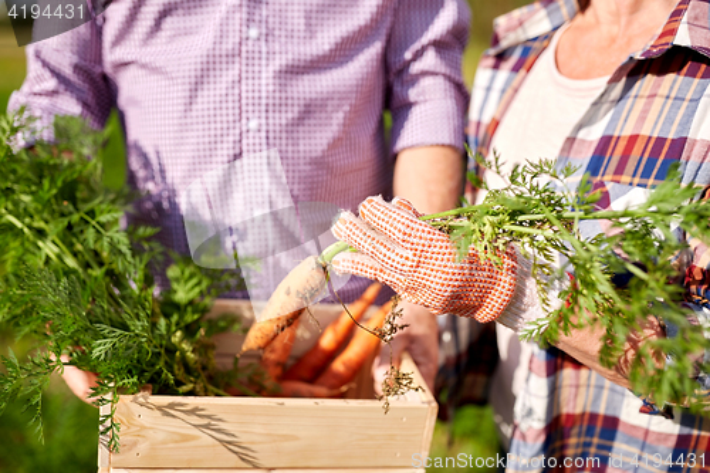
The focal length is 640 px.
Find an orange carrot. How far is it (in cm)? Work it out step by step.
Position in the image: (331, 338)
Endpoints: (296, 379), (381, 284)
Size in pixels = √((381 − 296)² + (379 − 284)²) = 127 px
Real size ≈ 14.9 cm
Depth = focal length × real size / size in pixels = 640 × 14.9 / 127 = 75.1 cm
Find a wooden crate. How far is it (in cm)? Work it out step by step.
Position in the image: (270, 426)
Endpoints: (100, 441), (435, 418)
Size in pixels = √((435 − 100)² + (441 − 418)²) = 336 px
Real size ≈ 31.5 cm
Depth = focal length × real size / size in pixels = 640 × 31.5 / 336 = 60.0 cm
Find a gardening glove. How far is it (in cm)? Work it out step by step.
Position in the image: (435, 267)
Endpoints: (335, 225), (543, 313)
Size in pixels = √((543 − 335)² + (313 − 225)²) = 226 px
Real size ≈ 19.1 cm
Depth = focal length × real size / size in pixels = 640 × 19.1 / 226 = 54.1 cm
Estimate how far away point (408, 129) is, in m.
0.769
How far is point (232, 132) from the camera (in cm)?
69.0
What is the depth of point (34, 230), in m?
0.650
